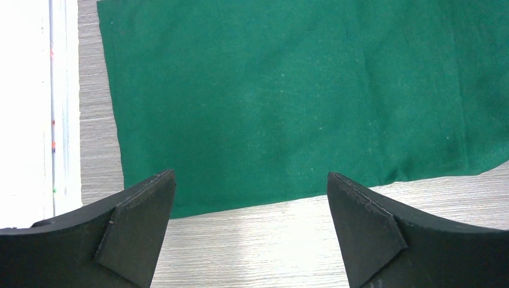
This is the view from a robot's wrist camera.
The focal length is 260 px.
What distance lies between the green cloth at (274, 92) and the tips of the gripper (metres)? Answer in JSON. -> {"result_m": 0.180}
